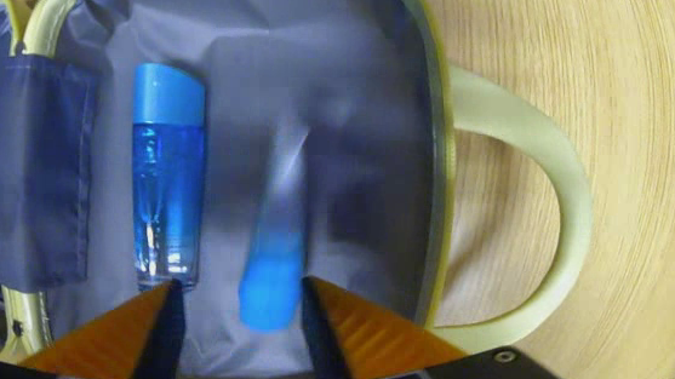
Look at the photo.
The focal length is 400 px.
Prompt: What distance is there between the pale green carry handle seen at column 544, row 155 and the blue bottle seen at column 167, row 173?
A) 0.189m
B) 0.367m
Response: A)

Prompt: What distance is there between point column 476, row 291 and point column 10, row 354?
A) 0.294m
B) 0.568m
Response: A)

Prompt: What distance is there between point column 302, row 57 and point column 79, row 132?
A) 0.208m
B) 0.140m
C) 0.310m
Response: B)

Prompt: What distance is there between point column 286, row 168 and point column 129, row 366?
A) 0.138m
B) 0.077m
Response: A)

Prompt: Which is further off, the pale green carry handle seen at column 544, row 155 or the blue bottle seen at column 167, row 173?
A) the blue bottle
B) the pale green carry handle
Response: A)

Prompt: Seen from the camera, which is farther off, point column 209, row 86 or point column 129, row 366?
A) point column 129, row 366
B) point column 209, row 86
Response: B)

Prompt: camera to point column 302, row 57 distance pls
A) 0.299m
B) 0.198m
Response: B)

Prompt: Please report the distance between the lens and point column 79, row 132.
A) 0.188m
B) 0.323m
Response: A)

